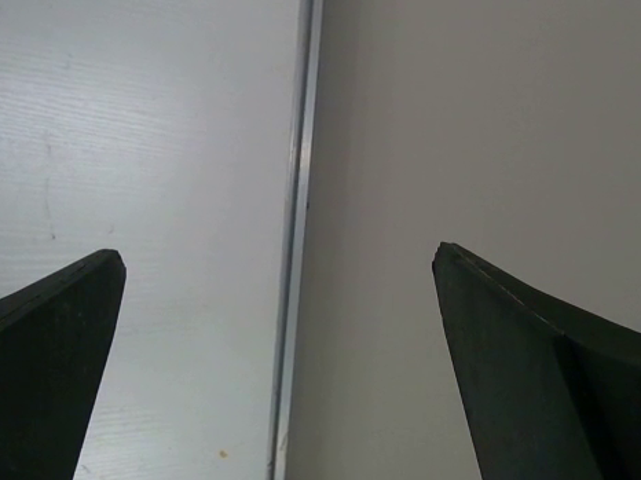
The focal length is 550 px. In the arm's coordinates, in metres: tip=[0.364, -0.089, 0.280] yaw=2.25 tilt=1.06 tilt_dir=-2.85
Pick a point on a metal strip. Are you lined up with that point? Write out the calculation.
Metal strip: at (299, 183)
Spot straight below the gripper: (76, 241)
Gap right in the image ≈ 0.193 m
Gap up in the image ≈ 0.046 m
Image right, in the arm's axes = (cos(yaw), sin(yaw)) = (cos(2.25), sin(2.25)) = (-0.628, 0.778)
Image up, in the arm's axes = (-sin(yaw), cos(yaw)) = (-0.778, -0.628)
Move = gap right * image right + gap up * image up = 0.193 * (-0.628, 0.778) + 0.046 * (-0.778, -0.628) = (-0.157, 0.121) m
New position = tip + move = (0.364, -0.089) + (-0.157, 0.121) = (0.207, 0.032) m
Distance to move = sqrt((-0.157)^2 + 0.121^2) = 0.198 m
Lined up (within 0.02 m)? 0.198 >= 0.02, so no
